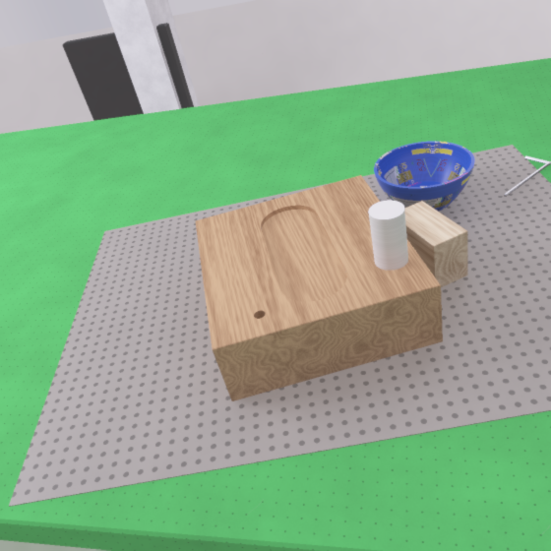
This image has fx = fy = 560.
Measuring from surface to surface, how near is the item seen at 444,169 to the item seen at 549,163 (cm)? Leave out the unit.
4
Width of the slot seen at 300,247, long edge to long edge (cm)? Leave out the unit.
5
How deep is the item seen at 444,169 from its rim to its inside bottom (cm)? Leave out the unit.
4
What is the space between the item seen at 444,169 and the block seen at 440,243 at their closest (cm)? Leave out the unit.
3
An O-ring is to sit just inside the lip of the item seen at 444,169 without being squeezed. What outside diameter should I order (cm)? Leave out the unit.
9
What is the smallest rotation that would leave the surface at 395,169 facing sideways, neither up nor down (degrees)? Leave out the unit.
26
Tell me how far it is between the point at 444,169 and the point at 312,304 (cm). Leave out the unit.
27
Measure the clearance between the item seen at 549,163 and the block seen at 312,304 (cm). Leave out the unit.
13
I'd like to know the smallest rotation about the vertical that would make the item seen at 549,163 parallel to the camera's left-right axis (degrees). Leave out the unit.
38
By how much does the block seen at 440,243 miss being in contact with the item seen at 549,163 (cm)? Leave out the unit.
10
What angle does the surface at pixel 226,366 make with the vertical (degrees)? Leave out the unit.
0
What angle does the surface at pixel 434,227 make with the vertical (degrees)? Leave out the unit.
90
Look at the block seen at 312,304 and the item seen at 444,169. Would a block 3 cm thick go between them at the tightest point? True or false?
False
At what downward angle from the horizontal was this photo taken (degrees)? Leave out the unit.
36
